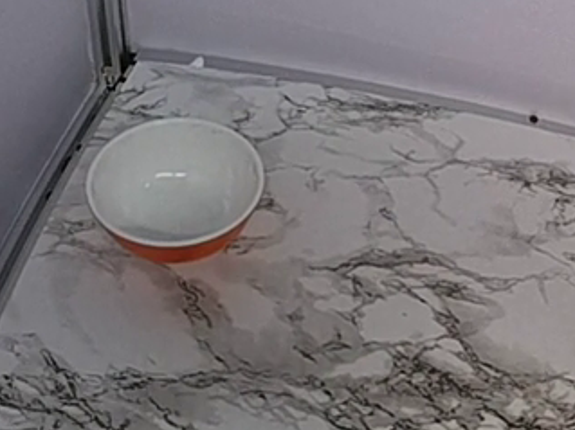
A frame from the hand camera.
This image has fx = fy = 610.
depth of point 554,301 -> ~16.4in
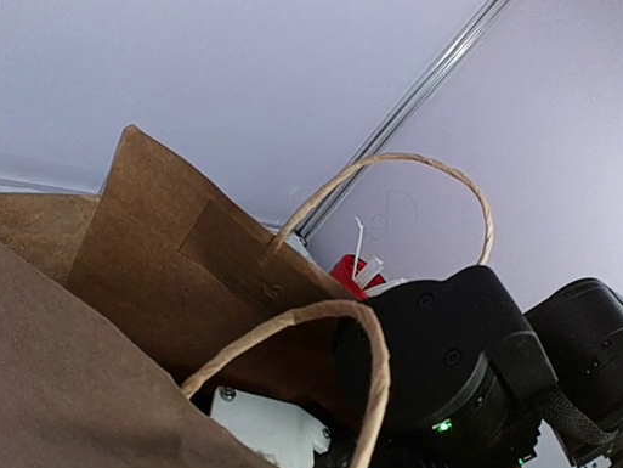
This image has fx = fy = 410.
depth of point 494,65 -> ~30.8in
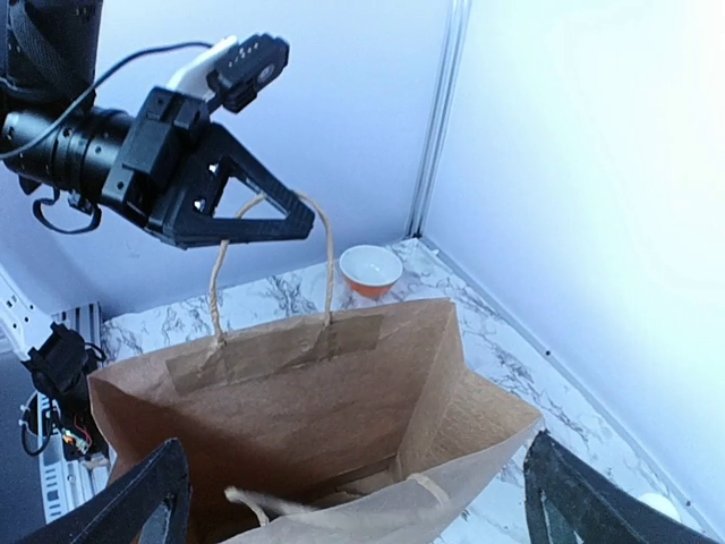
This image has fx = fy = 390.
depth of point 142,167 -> ~6.1in
